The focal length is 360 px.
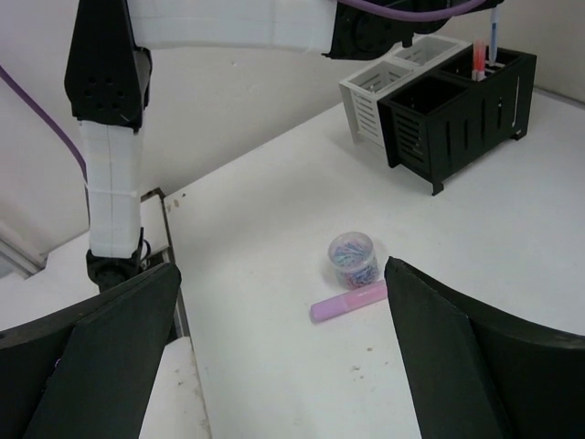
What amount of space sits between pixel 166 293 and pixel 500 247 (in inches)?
17.16

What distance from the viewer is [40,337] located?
0.073 m

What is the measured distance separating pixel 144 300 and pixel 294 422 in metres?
0.336

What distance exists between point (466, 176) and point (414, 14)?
296 millimetres

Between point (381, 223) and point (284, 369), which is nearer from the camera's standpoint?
point (284, 369)

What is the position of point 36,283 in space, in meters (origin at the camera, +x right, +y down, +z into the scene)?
(-0.525, 0.126, 0.727)

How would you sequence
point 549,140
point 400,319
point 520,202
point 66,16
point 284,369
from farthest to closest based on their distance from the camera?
point 66,16, point 549,140, point 520,202, point 284,369, point 400,319

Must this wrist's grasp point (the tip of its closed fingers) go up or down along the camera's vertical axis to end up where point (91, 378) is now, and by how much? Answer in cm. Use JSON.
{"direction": "down", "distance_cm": 1.9}

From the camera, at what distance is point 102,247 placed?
457mm

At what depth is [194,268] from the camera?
60.7 cm

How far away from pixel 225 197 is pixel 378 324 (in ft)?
1.342

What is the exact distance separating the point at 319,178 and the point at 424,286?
559 mm

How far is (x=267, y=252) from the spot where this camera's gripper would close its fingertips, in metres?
0.427

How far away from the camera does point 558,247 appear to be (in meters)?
0.421

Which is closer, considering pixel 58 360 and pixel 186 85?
pixel 58 360

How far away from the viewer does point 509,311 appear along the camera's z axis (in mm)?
391

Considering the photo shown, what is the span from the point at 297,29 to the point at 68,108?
0.545 metres

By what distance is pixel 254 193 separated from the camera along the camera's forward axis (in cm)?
69.2

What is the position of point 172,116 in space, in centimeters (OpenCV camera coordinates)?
(-25.2, -21.7, 74.3)

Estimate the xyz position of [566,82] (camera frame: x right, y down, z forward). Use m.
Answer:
(0.459, -0.235, 0.602)

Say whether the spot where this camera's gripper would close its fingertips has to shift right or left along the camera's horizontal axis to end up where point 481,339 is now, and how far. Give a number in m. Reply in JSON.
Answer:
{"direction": "right", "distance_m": 0.044}

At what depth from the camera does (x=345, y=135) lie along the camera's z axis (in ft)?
2.381

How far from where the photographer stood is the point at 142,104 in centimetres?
33.7

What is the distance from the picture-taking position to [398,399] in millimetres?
369

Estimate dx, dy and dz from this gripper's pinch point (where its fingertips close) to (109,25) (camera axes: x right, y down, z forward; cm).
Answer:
(-14.4, -17.8, 13.9)

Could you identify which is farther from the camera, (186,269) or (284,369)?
(186,269)

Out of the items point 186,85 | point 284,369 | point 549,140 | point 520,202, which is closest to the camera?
point 284,369
